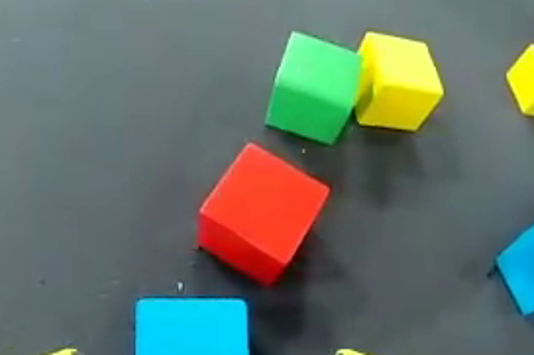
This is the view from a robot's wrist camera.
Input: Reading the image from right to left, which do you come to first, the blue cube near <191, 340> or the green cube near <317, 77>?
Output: the green cube
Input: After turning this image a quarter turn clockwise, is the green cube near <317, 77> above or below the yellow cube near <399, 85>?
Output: above
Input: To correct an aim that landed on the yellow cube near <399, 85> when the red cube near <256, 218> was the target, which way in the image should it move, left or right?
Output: left
